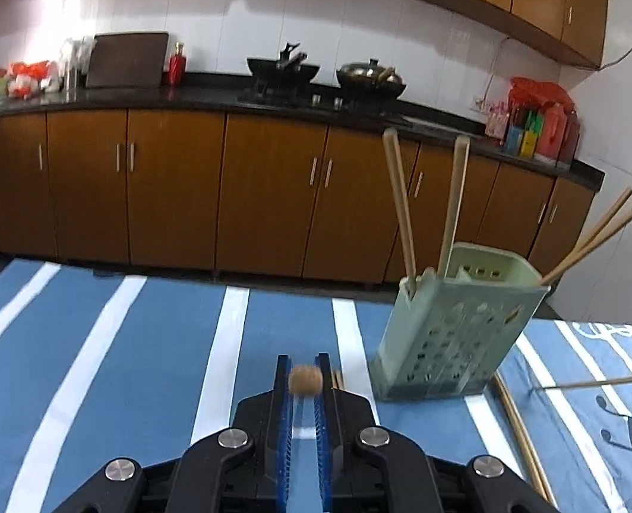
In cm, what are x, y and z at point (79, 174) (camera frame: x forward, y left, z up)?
(122.5, 94.3, 34.3)

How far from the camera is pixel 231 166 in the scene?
4.368 ft

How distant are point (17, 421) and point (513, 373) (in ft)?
1.733

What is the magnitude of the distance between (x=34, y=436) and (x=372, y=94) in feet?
5.297

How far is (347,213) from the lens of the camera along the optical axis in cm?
149.1

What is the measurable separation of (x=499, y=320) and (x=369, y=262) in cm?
133.1

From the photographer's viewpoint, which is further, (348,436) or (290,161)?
(290,161)

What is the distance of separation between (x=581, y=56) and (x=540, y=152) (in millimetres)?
675

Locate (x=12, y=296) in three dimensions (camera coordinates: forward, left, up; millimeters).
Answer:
(329, 366, -43)

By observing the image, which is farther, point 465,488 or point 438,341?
point 438,341

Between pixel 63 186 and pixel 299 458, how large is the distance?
1.487 metres

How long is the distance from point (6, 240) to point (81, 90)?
80.3cm

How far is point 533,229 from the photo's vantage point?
1.647 metres

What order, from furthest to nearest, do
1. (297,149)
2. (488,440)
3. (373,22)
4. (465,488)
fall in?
(373,22) → (297,149) → (488,440) → (465,488)

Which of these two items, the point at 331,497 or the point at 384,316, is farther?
the point at 384,316

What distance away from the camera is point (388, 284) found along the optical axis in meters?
1.749

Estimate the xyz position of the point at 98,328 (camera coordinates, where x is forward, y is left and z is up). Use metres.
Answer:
(0.330, 0.226, -0.073)

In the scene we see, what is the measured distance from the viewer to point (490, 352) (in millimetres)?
319

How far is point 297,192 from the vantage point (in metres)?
1.418

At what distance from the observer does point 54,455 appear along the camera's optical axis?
195 mm

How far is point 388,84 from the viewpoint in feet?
4.700

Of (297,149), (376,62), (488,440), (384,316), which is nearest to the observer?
(488,440)

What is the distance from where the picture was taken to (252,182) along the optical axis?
137.2cm
